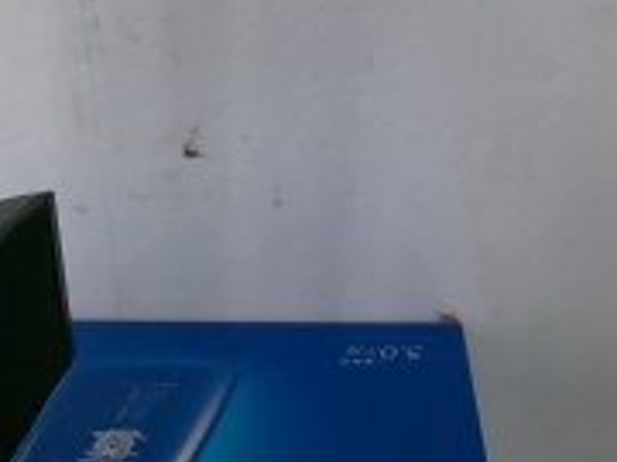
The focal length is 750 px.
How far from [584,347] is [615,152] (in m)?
0.093

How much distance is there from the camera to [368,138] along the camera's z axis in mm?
313

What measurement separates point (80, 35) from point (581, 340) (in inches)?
10.12

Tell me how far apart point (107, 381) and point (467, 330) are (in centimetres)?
15.9

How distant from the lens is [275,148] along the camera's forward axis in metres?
0.319

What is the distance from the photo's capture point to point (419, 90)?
0.304m

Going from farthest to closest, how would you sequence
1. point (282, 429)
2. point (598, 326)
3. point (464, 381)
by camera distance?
point (598, 326) → point (464, 381) → point (282, 429)

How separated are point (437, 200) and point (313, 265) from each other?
6.2cm

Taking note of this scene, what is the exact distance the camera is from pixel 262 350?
32.2 centimetres

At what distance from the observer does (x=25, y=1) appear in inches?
12.08

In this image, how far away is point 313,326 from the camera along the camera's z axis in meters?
0.341

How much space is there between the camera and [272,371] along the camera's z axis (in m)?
0.304

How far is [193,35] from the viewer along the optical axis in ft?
1.000

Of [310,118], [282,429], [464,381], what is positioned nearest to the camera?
[282,429]

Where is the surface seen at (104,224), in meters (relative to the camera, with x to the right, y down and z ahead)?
(-0.092, -0.003, 0.339)

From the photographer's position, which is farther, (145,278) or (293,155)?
(145,278)

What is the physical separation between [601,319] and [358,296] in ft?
0.362

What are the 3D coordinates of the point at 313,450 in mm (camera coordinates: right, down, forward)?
(2, 74, 254)

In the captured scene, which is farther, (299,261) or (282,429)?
(299,261)

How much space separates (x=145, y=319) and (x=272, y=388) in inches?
3.59

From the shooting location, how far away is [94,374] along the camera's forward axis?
308 millimetres

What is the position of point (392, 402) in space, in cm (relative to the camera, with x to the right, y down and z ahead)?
(3.1, 6.4, 27.9)

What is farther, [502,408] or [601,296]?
[502,408]
